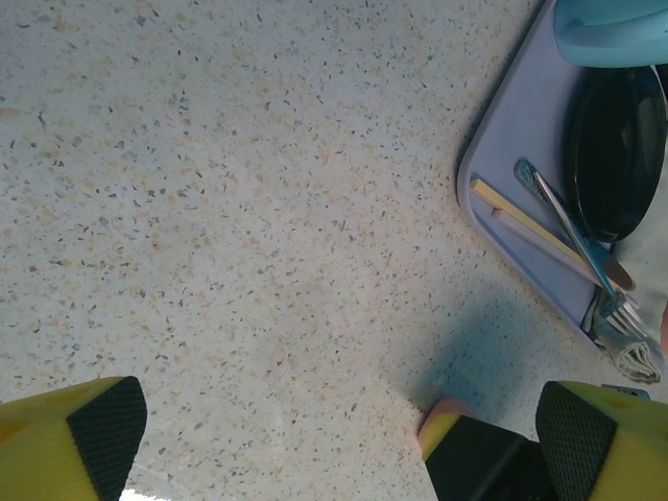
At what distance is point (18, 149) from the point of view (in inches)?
5.75

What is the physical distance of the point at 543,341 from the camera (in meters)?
0.355

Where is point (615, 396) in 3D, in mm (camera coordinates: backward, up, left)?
(-77, -28, -54)

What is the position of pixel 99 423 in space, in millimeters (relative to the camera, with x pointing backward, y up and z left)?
(-79, -34, 46)

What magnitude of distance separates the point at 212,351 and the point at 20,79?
13.3 cm

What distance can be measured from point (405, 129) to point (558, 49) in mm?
154

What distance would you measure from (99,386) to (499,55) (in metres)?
0.292

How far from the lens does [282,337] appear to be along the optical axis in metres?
0.216

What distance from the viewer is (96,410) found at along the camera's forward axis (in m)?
0.078

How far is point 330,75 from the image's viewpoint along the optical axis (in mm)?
207

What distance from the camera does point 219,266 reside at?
192 mm

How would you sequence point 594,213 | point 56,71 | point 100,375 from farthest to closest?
point 594,213
point 100,375
point 56,71

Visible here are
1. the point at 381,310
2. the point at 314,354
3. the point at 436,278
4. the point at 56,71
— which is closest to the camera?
the point at 56,71

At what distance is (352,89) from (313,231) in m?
0.078

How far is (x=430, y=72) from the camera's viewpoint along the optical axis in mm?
241

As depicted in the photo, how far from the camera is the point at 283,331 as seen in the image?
0.709 ft

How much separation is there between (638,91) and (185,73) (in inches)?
13.87

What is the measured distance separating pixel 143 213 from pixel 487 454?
21.1 centimetres

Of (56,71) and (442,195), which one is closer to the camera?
(56,71)

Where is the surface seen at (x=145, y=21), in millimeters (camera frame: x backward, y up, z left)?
(-160, 91, 75)

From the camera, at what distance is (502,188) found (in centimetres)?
28.7

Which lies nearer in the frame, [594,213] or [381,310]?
[381,310]

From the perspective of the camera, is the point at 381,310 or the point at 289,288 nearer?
the point at 289,288
